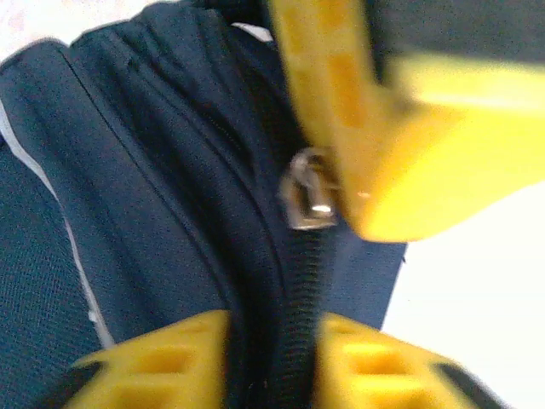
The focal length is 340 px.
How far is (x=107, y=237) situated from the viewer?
15.6cm

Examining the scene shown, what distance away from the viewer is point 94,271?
0.152 m

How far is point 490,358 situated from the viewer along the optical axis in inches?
6.28

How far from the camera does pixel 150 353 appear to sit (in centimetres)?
7.1

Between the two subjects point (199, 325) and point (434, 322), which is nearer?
point (199, 325)

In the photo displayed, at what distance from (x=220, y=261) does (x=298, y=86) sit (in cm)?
7.7

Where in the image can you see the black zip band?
(298, 281)

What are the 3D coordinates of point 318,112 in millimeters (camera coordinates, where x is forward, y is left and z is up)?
(66, -10, 18)

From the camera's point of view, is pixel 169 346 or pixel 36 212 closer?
pixel 169 346

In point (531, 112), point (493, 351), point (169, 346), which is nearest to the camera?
point (531, 112)

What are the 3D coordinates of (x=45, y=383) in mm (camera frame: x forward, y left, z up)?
(154, 103, -82)

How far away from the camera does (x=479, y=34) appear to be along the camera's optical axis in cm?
3.2

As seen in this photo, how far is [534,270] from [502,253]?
0.050 ft

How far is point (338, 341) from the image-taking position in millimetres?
74

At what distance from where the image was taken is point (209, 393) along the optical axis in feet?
0.218

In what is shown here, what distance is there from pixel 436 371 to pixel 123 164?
14.6cm

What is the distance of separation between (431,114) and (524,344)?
0.179 meters

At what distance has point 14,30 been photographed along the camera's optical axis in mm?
349
